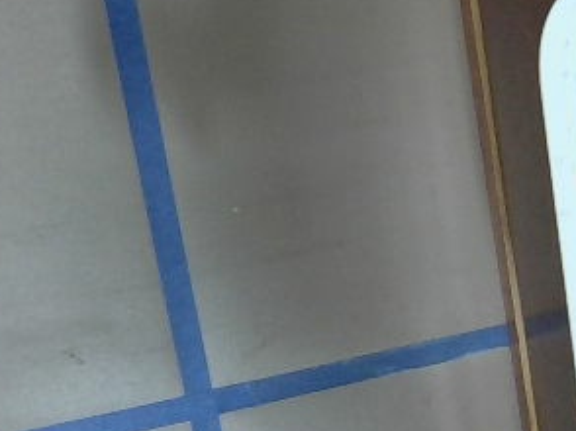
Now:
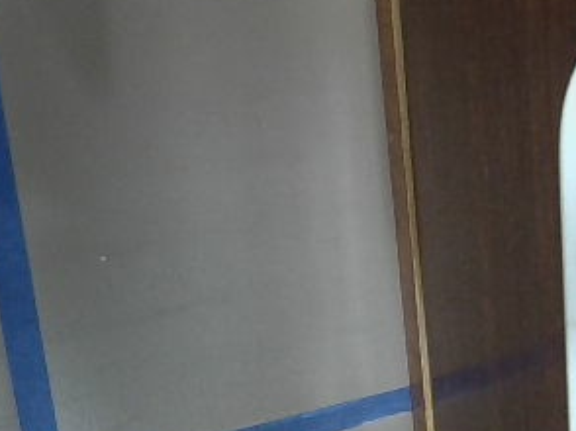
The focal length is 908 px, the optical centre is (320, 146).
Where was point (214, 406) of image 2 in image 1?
[333, 336]
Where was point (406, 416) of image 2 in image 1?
[504, 350]
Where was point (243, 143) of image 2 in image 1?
[348, 111]
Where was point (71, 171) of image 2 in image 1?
[207, 137]
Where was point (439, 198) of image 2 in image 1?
[517, 151]
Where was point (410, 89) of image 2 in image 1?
[488, 57]
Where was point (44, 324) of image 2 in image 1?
[190, 263]
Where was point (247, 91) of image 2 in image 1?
[349, 66]
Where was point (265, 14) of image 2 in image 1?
[361, 0]
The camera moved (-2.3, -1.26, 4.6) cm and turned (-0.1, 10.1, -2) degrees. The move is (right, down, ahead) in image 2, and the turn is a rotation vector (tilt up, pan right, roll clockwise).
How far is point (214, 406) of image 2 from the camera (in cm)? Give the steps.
Match in image 1: (333, 336)
Lens distortion: small
Corrected for the turn = (333, 336) rotated by (0.1, -10.1, 2) degrees = (165, 334)
Parallax in y = 334 - 406 = -72 px
Pixels from centre = 334 - 146 = 188 px
Depth = (focal length * move down - pixels from centre * move ahead) / parallax = (908 * (-1.26) - 188 * 4.6) / (-72) = (-1144.08 - 864.8) / (-72) = -2008.88 / (-72) = 27.9 cm
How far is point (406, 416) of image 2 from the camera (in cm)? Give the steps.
Match in image 1: (504, 350)
Lens distortion: small
Corrected for the turn = (504, 350) rotated by (0.1, -10.1, 2) degrees = (334, 348)
Parallax in x = 334 - 406 = -72 px
Pixels from centre = 334 - 320 = 14 px
Depth = (focal length * move right - pixels from centre * move ahead) / parallax = (908 * (-2.3) - 14 * 4.6) / (-72) = (-2088.4 - 64.4) / (-72) = -2152.8 / (-72) = 29.9 cm
